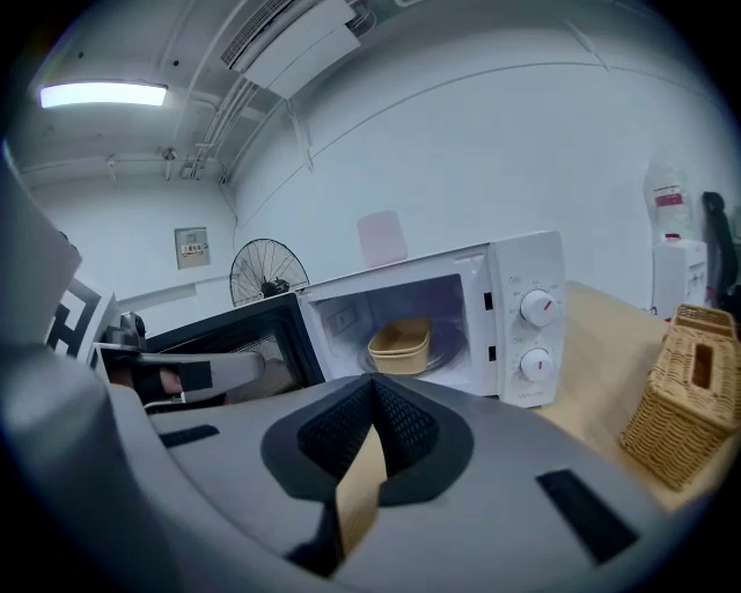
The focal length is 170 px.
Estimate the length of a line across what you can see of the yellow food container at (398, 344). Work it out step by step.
Actual size ≈ 12.2 cm
Edge pixels: (368, 346), (430, 346)
Size in pixels = 430 - 368 = 62 px
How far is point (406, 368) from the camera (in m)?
0.304
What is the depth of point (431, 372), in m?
0.295
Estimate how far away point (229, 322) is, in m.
0.229
